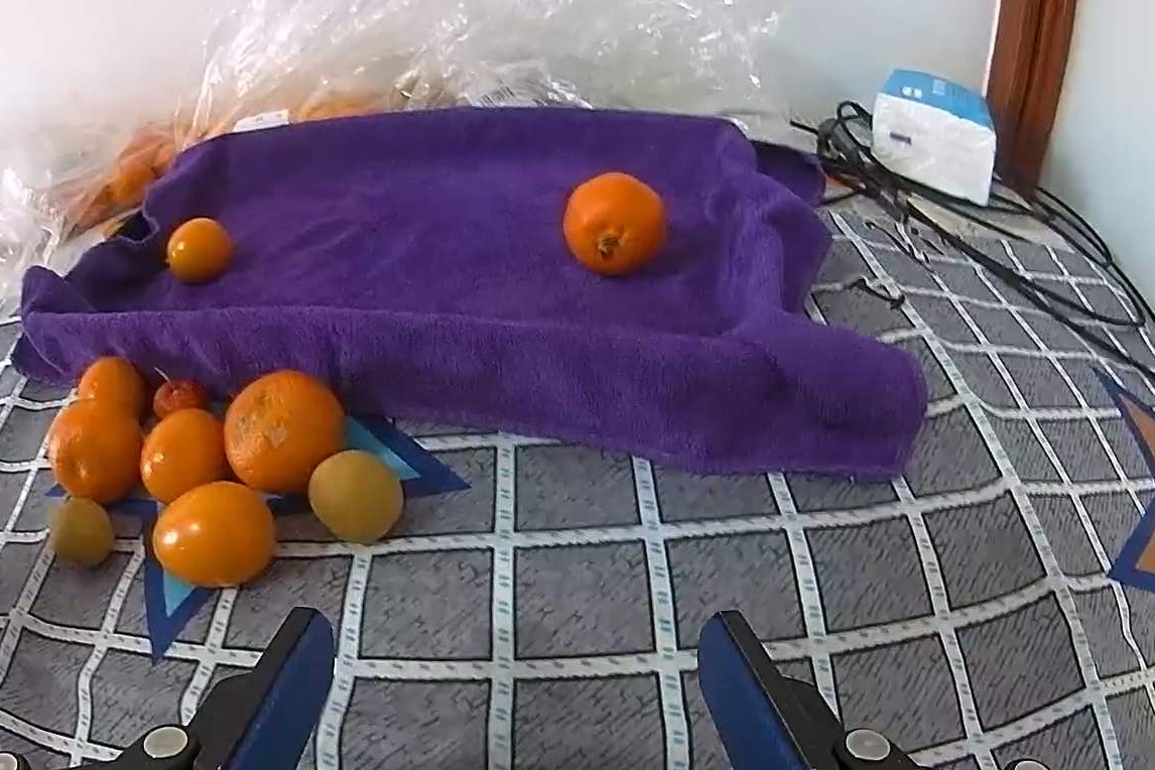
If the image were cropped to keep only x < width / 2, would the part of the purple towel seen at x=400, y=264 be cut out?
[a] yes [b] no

[b] no

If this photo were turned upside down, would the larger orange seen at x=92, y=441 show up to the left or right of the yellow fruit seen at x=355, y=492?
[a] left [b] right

[b] right

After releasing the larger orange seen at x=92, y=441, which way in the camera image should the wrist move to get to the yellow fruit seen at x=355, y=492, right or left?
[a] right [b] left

[a] right

